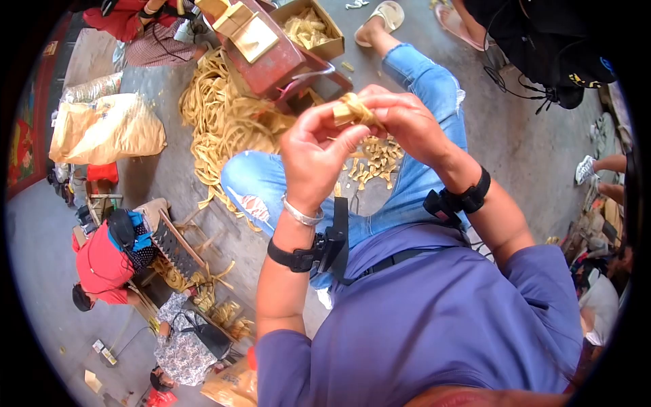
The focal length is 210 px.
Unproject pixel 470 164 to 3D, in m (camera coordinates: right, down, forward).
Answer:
(0.185, -0.044, 0.210)

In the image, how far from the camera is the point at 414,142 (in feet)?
0.677

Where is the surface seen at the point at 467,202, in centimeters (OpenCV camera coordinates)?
(19.2, 0.4, 22.9)

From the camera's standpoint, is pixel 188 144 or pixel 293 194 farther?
pixel 188 144

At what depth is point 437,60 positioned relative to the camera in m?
0.573

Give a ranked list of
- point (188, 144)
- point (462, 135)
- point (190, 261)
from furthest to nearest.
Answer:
point (188, 144), point (190, 261), point (462, 135)

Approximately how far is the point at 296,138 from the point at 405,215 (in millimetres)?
270

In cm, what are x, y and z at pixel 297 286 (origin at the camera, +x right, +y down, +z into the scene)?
(-3.6, 12.2, 27.4)

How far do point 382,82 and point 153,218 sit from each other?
1.388 metres

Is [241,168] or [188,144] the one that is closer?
[241,168]

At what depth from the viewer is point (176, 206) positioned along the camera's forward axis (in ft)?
3.625

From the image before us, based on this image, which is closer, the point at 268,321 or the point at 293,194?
the point at 293,194

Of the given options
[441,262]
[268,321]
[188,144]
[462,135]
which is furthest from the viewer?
[188,144]

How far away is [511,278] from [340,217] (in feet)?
1.138

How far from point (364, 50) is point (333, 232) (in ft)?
2.369

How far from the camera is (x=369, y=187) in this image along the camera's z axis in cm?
81.3

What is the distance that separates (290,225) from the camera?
0.241 meters

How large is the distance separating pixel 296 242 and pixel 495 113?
94.4 centimetres

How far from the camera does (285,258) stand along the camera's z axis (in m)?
0.258

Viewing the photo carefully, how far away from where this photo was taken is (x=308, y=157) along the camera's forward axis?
20.6 cm

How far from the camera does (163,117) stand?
91.9 centimetres

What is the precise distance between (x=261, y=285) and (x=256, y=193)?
168mm

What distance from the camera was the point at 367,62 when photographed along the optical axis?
0.657 metres
